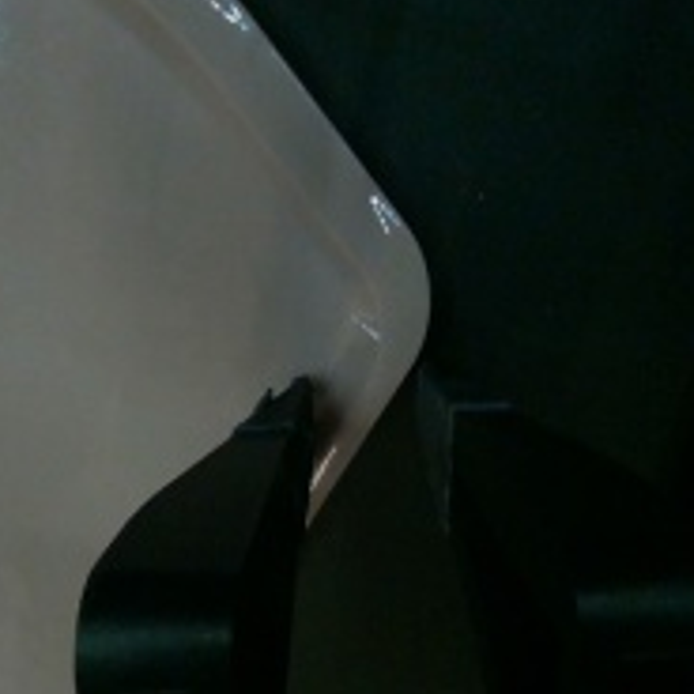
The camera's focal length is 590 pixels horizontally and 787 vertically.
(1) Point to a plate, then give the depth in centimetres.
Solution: <43, 265>, 14.3 cm
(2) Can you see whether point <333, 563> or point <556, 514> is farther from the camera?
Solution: point <333, 563>
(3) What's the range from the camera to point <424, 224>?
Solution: 14.1 cm
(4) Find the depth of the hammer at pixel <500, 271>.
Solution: I don't see a hammer.
